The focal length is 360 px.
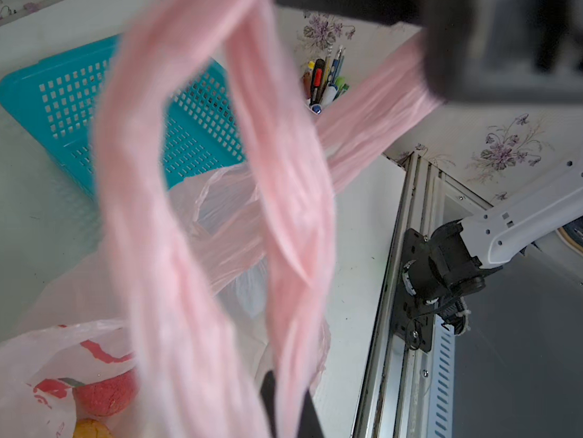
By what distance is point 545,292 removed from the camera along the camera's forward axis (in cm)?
77.9

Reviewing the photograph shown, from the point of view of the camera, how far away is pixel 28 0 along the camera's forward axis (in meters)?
0.577

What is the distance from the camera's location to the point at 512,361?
64.1 cm

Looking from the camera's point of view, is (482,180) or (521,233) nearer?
(521,233)

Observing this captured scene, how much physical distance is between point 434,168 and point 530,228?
41.2cm

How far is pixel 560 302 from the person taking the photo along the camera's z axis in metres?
0.786

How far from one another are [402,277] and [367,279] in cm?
6.6

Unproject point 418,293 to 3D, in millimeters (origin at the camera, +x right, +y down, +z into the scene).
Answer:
(203, 109, 590)

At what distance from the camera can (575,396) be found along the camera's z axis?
670 millimetres

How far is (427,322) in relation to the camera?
1.903ft

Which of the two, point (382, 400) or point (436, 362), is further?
point (436, 362)

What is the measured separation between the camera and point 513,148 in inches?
29.23

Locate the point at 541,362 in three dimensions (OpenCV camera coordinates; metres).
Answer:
(0.449, 0.238, 0.672)

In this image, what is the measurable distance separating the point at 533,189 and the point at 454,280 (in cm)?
15.7

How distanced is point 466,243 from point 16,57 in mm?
696

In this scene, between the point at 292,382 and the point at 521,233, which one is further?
the point at 521,233

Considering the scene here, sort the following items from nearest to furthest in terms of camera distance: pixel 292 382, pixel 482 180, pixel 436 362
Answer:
1. pixel 292 382
2. pixel 436 362
3. pixel 482 180

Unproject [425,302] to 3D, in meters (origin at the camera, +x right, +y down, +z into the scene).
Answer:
(0.212, 0.122, 0.585)

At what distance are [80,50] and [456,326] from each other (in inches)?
25.53

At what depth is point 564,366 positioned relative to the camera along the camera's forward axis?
693 millimetres

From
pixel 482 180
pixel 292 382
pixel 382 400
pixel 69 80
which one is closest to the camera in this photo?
pixel 292 382

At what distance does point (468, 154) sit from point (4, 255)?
2.705 ft

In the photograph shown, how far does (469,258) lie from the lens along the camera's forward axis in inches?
19.65
